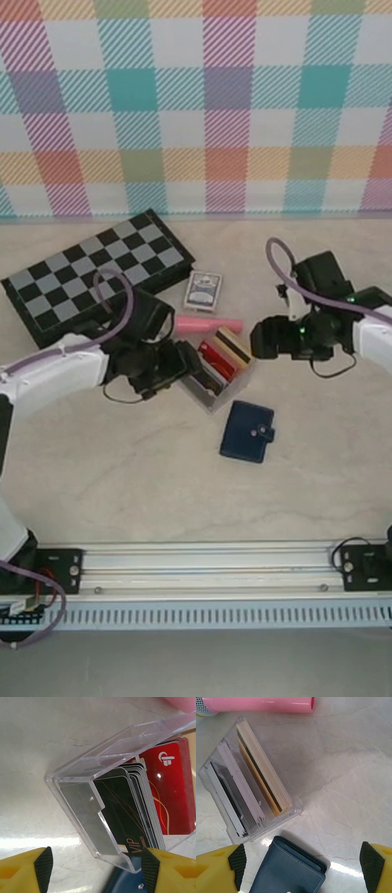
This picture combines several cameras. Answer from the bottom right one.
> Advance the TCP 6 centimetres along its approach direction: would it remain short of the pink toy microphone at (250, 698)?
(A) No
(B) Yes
(B) Yes
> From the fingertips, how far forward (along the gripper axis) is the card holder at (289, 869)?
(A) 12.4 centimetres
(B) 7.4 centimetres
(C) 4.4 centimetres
(B) 7.4 centimetres
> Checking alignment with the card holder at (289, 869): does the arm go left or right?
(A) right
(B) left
(B) left
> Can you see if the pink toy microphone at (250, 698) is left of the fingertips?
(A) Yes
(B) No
(A) Yes
